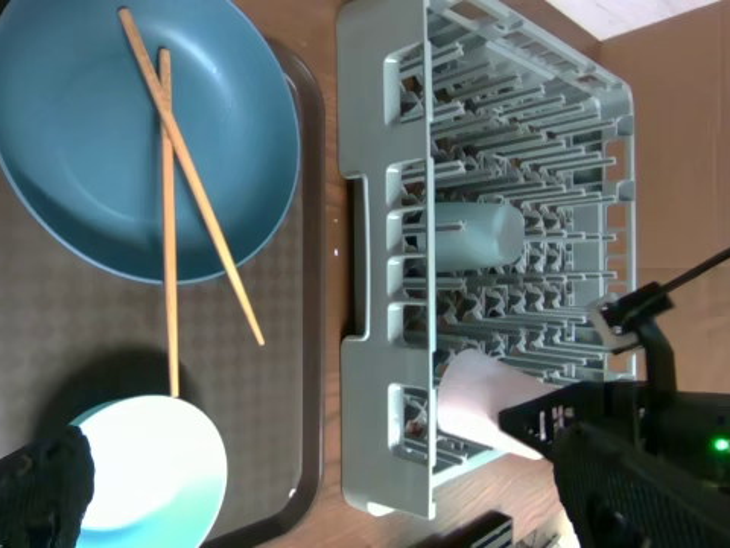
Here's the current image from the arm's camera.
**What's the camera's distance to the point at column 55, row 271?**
around 0.293 m

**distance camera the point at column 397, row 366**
around 0.429 m

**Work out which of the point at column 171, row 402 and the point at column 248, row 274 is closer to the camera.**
the point at column 171, row 402

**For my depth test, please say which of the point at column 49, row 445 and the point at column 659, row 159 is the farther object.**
the point at column 659, row 159

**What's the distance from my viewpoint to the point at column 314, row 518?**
around 0.450 m

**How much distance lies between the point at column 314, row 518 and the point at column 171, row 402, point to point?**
around 0.218 m

